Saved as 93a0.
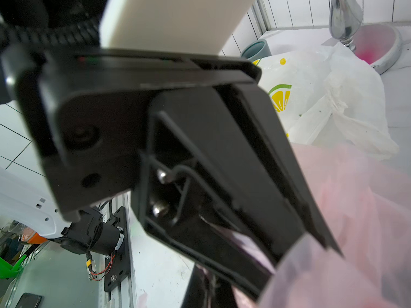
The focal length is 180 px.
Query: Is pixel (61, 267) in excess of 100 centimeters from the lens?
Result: No.
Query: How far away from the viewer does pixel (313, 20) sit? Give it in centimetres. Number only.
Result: 52.9
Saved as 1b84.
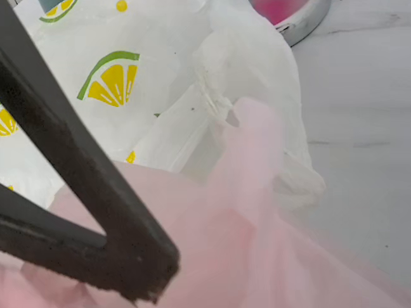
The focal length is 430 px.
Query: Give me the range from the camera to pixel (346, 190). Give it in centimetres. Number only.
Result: 37.2
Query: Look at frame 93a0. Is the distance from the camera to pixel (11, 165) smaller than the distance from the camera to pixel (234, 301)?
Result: No.
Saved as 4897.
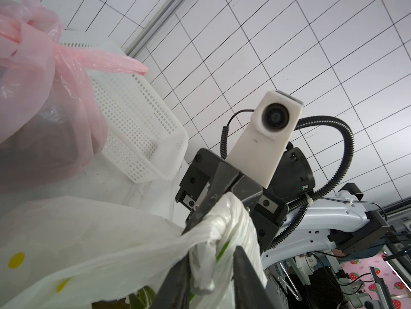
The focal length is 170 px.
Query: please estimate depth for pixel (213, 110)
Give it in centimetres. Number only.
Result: 68.6
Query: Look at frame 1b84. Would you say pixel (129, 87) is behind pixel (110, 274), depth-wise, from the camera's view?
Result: Yes.
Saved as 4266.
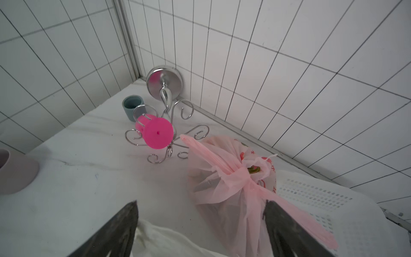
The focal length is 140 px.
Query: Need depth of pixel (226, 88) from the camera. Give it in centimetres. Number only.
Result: 52.1
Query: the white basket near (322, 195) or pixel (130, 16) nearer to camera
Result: white basket near (322, 195)
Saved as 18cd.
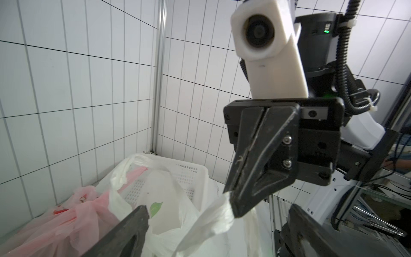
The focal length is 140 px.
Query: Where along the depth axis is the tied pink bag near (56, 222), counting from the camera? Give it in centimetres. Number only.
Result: 25.5
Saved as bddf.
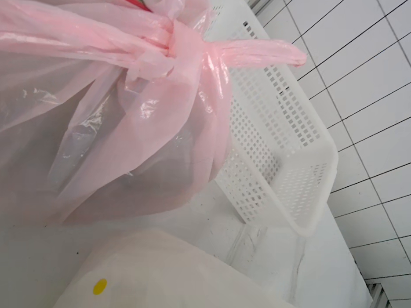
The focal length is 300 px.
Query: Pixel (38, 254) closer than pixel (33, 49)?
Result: No.
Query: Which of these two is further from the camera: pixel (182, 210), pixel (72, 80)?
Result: pixel (182, 210)
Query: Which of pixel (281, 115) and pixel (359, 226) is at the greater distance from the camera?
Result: pixel (359, 226)
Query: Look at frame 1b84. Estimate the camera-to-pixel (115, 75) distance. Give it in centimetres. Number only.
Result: 44.7
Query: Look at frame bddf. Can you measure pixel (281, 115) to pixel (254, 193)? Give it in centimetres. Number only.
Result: 23.4
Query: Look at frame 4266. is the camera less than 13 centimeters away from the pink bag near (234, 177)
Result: No.
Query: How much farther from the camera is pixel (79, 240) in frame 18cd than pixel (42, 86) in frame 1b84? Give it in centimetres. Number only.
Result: 18.0
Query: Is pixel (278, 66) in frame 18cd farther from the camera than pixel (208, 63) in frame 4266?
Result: No.
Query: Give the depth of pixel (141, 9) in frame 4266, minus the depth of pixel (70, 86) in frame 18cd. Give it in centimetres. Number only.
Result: 8.8
